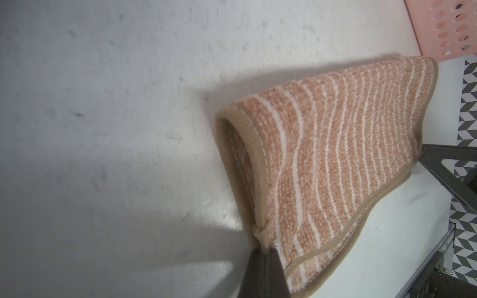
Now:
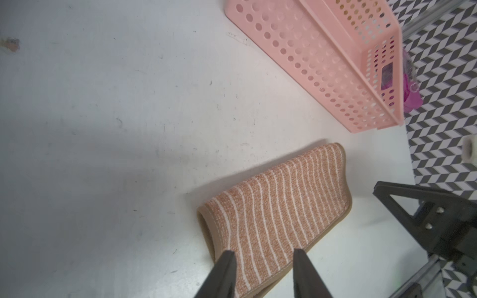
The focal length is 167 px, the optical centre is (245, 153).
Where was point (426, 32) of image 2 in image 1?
out of view
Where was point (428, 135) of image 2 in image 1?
out of view
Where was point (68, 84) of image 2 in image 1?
out of view
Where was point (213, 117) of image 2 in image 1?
out of view
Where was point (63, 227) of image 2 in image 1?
out of view
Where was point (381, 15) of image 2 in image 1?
out of view
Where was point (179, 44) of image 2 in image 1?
out of view
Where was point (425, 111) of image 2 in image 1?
out of view
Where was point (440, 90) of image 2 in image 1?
out of view
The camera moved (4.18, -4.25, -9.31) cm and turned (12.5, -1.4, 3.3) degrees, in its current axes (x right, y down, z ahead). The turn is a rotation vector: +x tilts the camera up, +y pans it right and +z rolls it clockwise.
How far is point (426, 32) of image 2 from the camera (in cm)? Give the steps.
Match in image 1: out of view, so can't triangulate
Depth by eye ≈ 57.4 cm
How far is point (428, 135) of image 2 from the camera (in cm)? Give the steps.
Match in image 1: out of view, so can't triangulate
Depth by eye ≈ 55.4 cm
